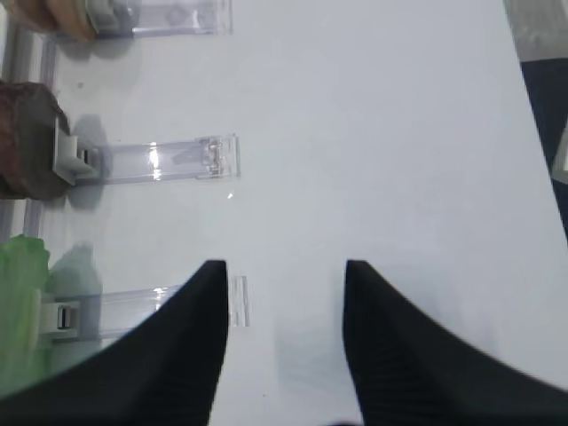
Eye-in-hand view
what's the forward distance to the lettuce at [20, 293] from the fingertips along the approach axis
The lettuce at [20, 293] is 134 mm ahead.
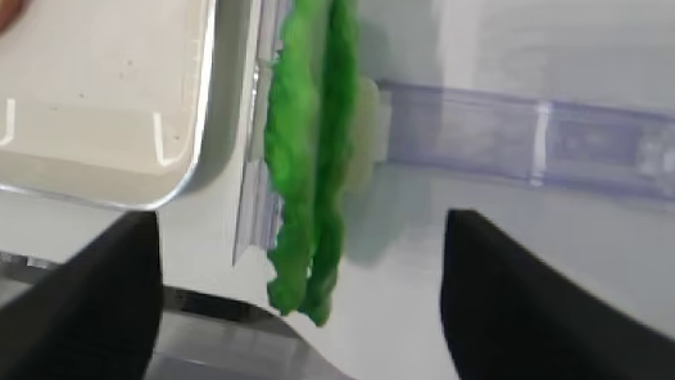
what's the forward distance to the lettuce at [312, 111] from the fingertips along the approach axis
The lettuce at [312, 111] is 25 mm ahead.
